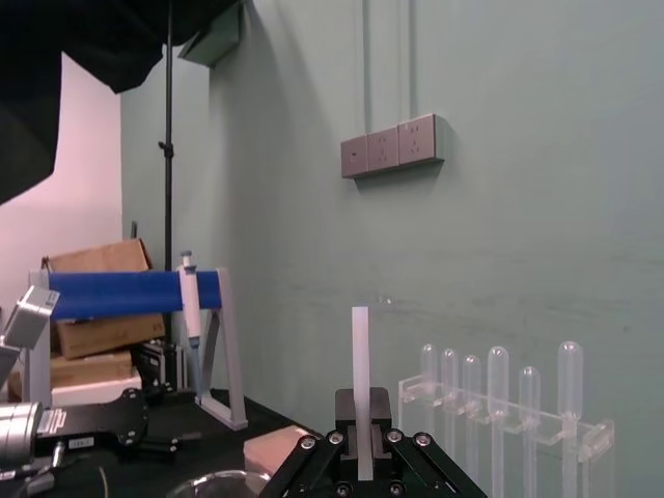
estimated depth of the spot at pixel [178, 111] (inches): 70.3
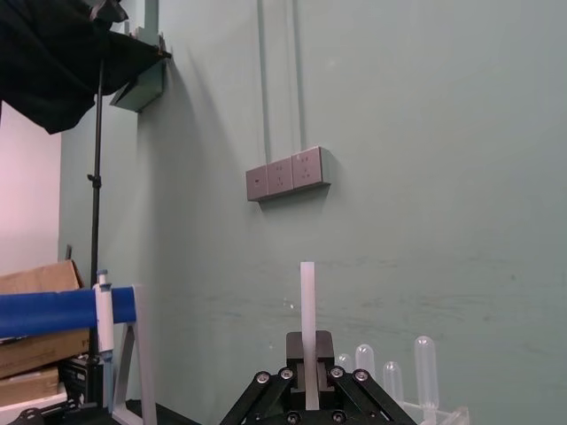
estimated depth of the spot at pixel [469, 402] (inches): 23.3
